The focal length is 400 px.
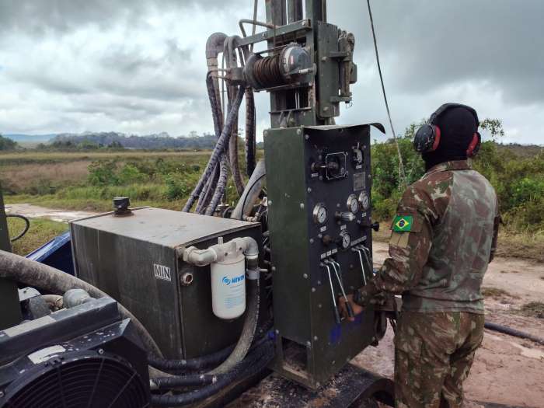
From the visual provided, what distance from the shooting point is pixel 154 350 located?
79.2 inches

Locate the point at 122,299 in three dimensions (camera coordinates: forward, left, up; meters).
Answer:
(2.29, 0.85, -0.54)

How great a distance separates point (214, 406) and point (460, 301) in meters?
1.39

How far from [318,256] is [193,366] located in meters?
0.83

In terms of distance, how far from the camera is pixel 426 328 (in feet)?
6.96

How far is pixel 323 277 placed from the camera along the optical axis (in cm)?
207

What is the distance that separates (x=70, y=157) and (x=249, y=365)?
43326mm

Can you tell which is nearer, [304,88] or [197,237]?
[197,237]

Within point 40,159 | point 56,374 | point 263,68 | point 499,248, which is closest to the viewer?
point 56,374

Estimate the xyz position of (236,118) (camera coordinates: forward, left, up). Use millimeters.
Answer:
(2939, 258, 624)

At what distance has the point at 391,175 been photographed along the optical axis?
9.98m

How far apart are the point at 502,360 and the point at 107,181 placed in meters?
19.4

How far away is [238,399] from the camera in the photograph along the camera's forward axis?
2.20m

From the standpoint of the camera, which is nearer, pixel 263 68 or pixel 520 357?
pixel 263 68

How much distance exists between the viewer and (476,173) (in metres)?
2.14

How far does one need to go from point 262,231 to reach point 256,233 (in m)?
0.19

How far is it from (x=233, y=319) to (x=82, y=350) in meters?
1.02

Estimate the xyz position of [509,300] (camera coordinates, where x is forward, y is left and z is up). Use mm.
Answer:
(4660, -2748, -1115)

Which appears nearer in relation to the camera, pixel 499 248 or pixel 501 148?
pixel 499 248

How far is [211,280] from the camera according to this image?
1.97 m

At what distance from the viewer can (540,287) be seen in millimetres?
4973

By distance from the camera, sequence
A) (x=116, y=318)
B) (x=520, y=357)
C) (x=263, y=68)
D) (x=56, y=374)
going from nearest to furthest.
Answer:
1. (x=56, y=374)
2. (x=116, y=318)
3. (x=263, y=68)
4. (x=520, y=357)

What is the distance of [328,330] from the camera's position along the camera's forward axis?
2119 millimetres
